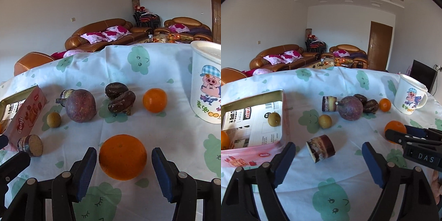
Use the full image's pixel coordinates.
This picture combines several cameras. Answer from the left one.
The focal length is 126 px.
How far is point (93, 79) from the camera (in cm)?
25.1
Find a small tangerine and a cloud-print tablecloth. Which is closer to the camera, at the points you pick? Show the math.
Small tangerine: at (154, 100), depth ≈ 16.6 cm
Cloud-print tablecloth: at (214, 140), depth ≈ 13.1 cm
Compare the depths: 13.1 < 16.6
Closer to the camera: cloud-print tablecloth
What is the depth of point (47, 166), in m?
0.141
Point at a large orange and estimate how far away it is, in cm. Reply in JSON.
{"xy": [123, 157], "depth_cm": 10.6}
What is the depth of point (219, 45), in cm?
12.7
